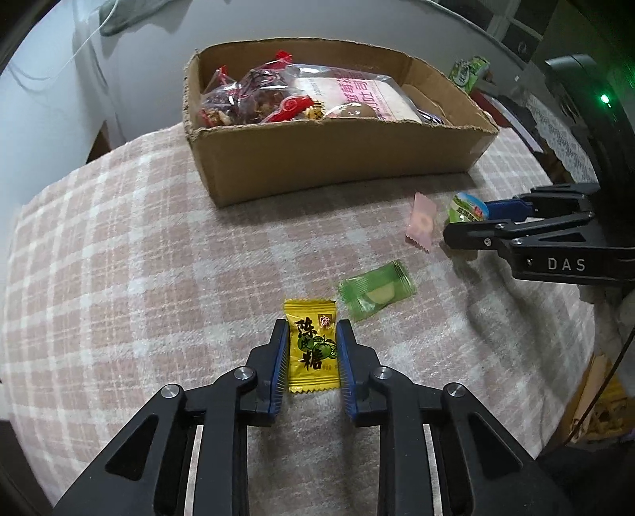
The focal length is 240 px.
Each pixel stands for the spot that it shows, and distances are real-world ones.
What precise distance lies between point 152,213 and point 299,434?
16.8cm

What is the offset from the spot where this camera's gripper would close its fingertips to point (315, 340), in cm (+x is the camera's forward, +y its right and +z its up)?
(-1.4, 0.1, -0.3)

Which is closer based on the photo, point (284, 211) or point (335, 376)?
point (335, 376)

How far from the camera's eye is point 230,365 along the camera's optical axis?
115 mm

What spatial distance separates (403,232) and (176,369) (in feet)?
0.56

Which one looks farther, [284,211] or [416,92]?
[416,92]

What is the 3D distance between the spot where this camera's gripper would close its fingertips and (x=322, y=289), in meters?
0.02

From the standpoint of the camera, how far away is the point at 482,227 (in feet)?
0.40

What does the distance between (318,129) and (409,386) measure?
0.12 metres

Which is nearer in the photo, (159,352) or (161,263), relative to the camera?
(159,352)

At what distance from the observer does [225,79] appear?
138 millimetres

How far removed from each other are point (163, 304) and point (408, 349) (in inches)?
5.74

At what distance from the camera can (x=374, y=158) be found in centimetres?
15.0

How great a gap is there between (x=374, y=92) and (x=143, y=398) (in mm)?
274

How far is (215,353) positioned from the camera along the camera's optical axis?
0.382 ft

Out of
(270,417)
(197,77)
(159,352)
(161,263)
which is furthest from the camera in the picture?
(197,77)

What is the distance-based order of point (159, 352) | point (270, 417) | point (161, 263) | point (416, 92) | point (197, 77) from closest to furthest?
1. point (270, 417)
2. point (159, 352)
3. point (161, 263)
4. point (197, 77)
5. point (416, 92)

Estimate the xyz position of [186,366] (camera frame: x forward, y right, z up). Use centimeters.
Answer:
(11.1, -6.8, -5.5)

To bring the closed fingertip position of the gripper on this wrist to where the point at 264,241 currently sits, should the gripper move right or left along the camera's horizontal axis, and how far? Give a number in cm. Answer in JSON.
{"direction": "left", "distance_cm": 2.9}

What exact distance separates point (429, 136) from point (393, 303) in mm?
115

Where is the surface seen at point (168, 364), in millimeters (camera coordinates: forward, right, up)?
(109, -79, -55)

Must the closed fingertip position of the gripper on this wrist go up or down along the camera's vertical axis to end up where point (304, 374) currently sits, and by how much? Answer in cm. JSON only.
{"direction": "down", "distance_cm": 2.0}

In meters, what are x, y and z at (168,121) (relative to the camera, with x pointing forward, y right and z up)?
(0.498, -0.394, 0.388)

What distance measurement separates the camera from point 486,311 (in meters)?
0.15

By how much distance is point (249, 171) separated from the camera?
0.419 ft

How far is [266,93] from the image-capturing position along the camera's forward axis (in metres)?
0.12

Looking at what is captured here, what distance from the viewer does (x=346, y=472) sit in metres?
0.10
